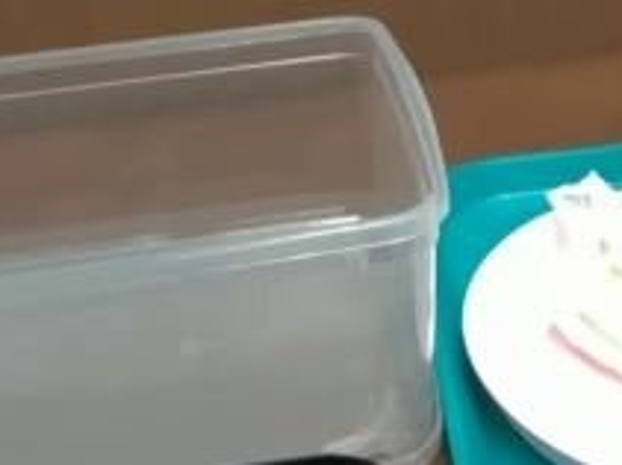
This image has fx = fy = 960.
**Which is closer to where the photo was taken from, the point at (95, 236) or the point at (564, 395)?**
the point at (564, 395)

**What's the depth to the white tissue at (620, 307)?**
0.351 metres

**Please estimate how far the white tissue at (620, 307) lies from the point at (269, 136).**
0.178 metres

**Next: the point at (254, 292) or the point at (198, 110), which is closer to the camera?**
the point at (254, 292)

